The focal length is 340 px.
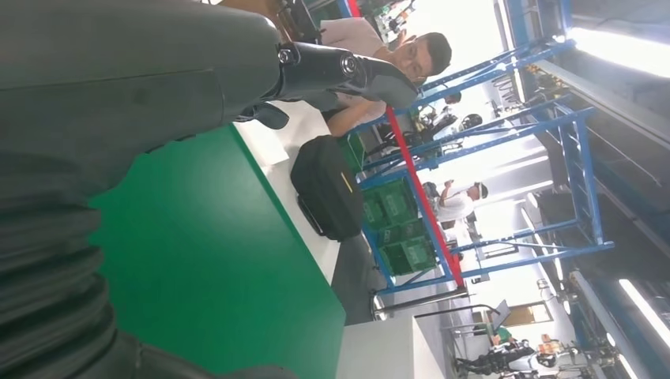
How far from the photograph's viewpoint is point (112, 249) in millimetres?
385
